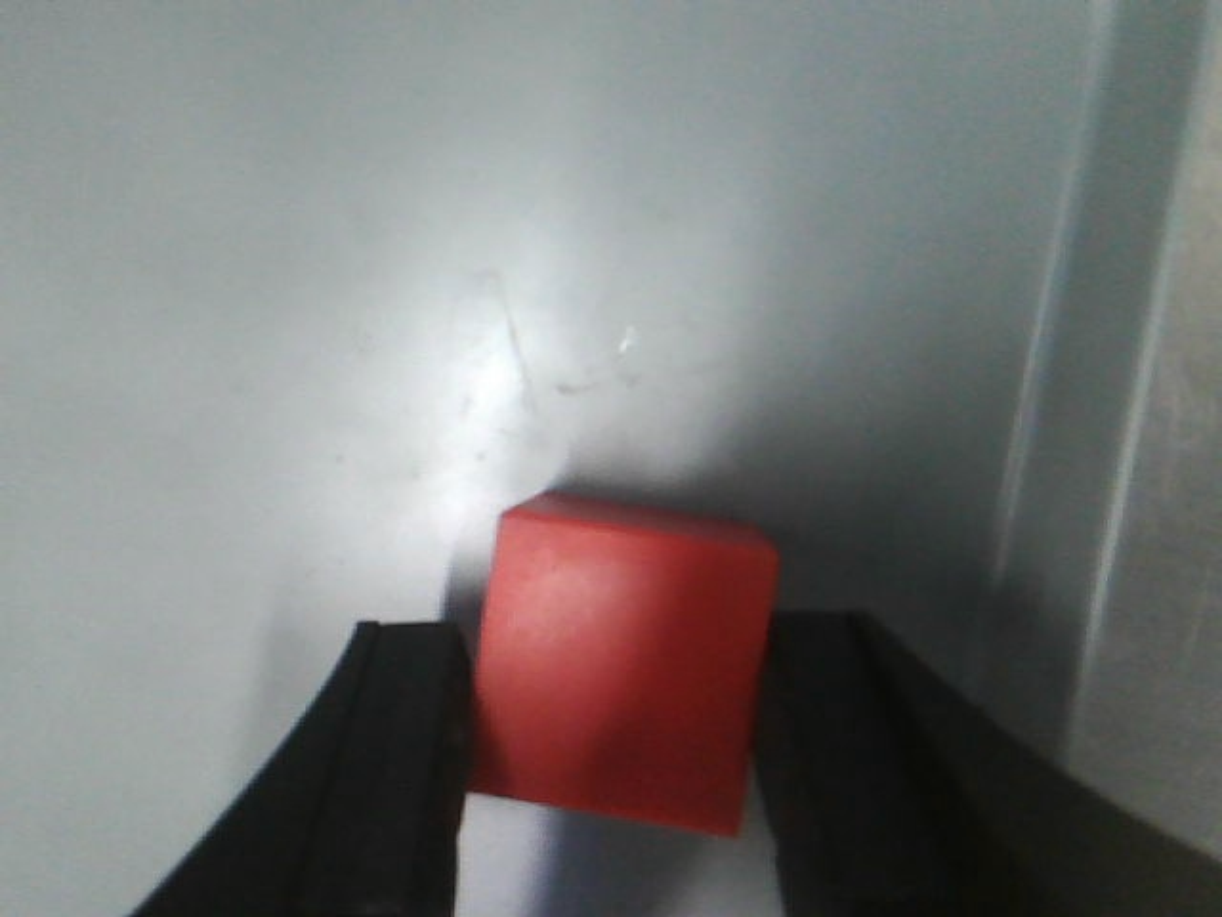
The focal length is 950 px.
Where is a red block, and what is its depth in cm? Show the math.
Position in the image: (625, 616)
Opposite edges: (481, 639), (755, 682)
Apparent size = √((755 − 481)² + (682 − 639)²) = 277 px
True size ≈ 3.1 cm
Distance from the camera = focal length × true size ÷ apparent size = 950 × 3.1 ÷ 277 = 10.6 cm
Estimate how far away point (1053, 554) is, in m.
0.137
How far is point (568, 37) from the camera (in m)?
0.155
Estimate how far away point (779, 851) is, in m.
0.096
